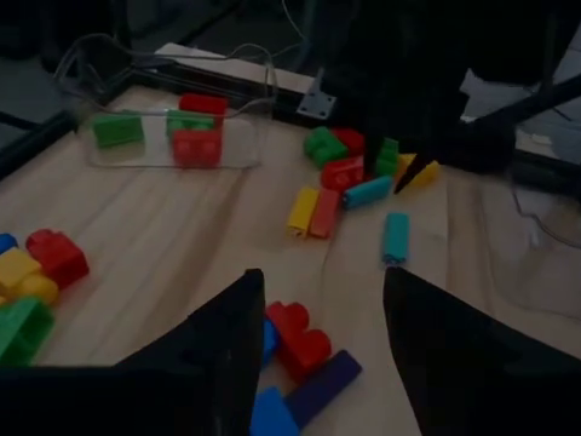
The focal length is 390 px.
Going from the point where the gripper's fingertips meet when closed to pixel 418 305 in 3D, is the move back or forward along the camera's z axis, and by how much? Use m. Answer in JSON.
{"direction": "back", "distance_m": 0.027}

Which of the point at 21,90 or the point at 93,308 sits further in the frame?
the point at 21,90

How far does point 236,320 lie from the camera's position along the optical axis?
0.242 ft

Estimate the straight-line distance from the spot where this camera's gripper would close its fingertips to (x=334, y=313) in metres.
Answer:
0.289

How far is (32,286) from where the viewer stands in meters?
0.335

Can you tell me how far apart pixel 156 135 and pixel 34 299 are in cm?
30.1

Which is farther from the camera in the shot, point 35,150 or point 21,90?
point 21,90

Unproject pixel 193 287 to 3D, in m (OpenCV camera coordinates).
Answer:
(-0.096, 0.069, 0.388)

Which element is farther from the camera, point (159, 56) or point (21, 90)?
point (21, 90)

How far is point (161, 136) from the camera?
55.7 centimetres

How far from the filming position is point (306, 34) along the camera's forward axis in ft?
8.923

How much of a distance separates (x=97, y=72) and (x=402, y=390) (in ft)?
1.921

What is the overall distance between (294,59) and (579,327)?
2.658 m

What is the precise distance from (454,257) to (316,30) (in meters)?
2.603

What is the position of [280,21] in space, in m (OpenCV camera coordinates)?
(-0.085, -1.641, 3.273)

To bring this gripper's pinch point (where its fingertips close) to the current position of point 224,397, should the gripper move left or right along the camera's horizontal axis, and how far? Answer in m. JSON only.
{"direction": "left", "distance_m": 0.022}

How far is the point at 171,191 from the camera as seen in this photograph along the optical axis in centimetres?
48.4

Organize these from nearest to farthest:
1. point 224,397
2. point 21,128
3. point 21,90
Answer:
point 224,397
point 21,128
point 21,90

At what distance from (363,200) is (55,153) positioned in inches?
15.96

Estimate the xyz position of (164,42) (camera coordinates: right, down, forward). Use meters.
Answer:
(-0.874, -1.209, 2.712)

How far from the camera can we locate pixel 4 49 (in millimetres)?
2354

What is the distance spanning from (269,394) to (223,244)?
0.186 meters

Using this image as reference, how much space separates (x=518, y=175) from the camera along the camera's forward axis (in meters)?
0.599

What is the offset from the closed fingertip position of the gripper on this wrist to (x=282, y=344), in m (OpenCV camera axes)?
(-0.017, 0.086, 0.218)

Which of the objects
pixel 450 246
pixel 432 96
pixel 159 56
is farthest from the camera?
pixel 159 56

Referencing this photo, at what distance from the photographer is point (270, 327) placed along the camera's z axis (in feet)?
1.092

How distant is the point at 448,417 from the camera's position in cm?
7.1
